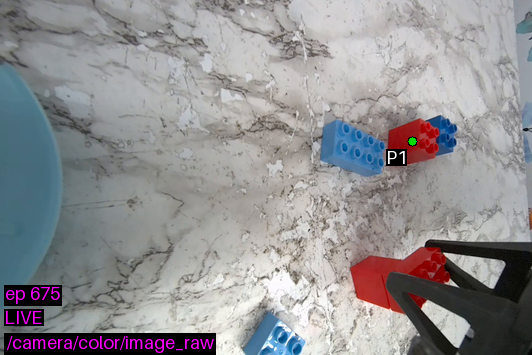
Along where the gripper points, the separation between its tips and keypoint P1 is 193mm.
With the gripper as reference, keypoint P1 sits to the right.
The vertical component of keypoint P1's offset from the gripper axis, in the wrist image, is 37mm up.
